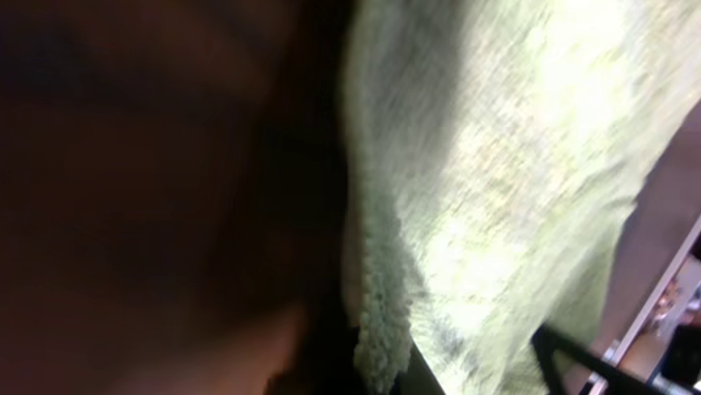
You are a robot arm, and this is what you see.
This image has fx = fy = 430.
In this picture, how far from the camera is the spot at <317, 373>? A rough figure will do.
12 centimetres.
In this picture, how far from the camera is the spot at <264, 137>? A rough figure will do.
7 centimetres.
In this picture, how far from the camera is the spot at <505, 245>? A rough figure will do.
17 centimetres.
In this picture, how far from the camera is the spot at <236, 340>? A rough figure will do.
9 centimetres.
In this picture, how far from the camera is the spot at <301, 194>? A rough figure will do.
9 centimetres.
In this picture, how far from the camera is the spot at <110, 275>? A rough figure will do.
7 centimetres.
